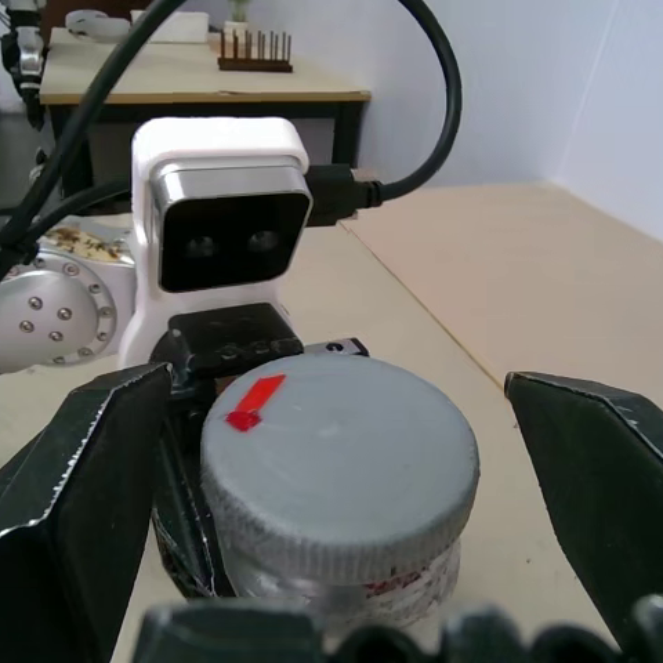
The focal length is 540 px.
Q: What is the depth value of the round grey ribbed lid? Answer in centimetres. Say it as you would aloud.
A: nine centimetres
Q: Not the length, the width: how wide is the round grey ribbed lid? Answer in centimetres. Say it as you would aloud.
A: five centimetres
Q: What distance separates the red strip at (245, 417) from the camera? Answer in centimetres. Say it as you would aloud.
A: ten centimetres
